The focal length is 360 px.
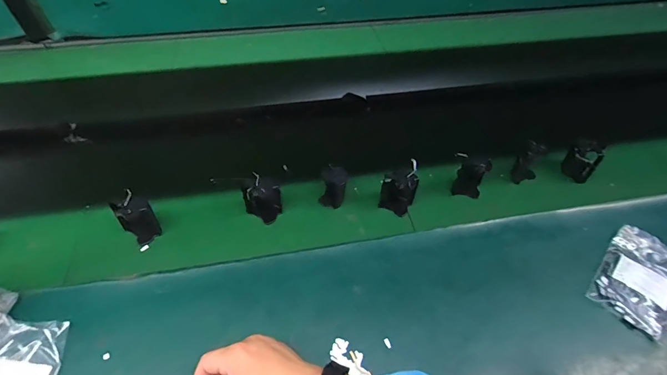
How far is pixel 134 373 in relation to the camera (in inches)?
16.51

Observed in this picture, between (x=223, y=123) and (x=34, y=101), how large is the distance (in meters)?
0.749

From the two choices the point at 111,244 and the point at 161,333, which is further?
the point at 111,244

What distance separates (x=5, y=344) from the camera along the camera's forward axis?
43.0 cm

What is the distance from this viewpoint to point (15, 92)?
40.55 inches

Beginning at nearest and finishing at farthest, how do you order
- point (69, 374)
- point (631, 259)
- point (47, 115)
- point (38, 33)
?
point (69, 374) → point (631, 259) → point (38, 33) → point (47, 115)

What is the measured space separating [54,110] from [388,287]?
3.713 ft

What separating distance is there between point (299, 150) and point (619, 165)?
64.2 cm

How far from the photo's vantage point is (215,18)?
1007mm

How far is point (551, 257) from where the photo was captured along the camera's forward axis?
504mm

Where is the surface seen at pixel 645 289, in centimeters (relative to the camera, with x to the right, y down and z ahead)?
(40.7, 13.3, 46.9)

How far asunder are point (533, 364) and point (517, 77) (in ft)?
2.114

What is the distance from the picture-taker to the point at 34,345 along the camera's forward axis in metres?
0.412

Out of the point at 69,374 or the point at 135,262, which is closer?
the point at 69,374

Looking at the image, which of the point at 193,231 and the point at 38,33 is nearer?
the point at 193,231

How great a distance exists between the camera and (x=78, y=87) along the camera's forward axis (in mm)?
1034

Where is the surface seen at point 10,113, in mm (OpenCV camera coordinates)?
(-951, -218, 1062)

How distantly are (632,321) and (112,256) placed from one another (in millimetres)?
698

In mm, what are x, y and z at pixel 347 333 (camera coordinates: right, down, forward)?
(17, 183, 450)

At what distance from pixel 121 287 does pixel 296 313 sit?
232 mm

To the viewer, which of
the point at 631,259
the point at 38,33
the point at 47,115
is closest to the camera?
the point at 631,259

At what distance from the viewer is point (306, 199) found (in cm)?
58.5

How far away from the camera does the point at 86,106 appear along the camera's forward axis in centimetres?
107.4
